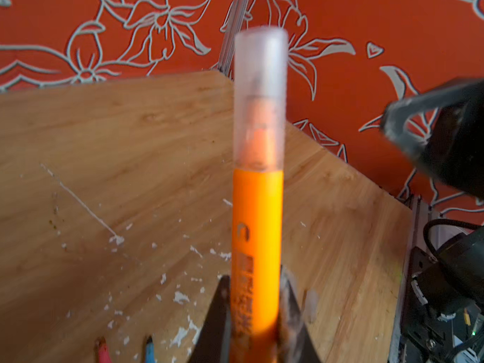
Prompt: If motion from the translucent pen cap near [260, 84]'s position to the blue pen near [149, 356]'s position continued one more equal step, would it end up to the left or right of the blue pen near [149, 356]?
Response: left

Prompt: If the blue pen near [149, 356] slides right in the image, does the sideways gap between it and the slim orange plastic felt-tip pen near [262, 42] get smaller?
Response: yes

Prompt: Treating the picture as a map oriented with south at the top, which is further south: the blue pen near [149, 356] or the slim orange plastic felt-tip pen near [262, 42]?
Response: the slim orange plastic felt-tip pen

